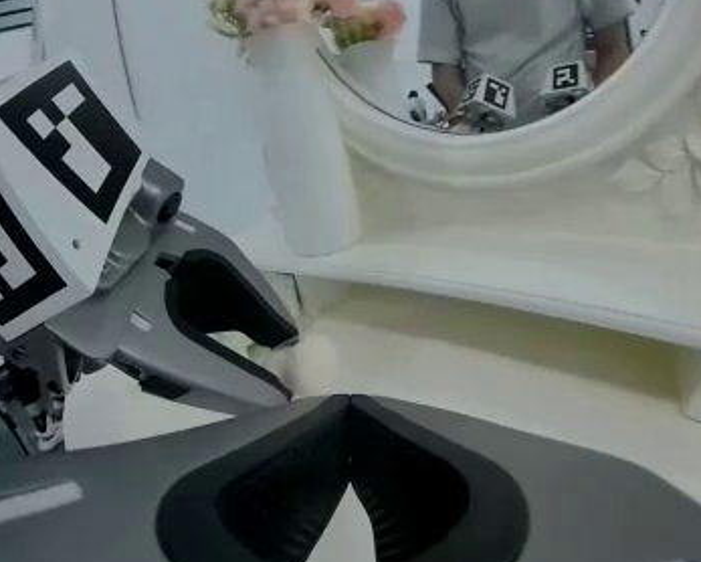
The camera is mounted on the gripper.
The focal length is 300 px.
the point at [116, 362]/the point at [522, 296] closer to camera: The point at [116, 362]
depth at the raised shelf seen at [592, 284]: 7 inches
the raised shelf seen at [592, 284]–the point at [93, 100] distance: 12 inches
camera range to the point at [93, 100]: 3 inches
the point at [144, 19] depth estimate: 23 inches
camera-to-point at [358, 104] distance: 12 inches
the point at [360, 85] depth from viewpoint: 14 inches
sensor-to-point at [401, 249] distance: 12 inches
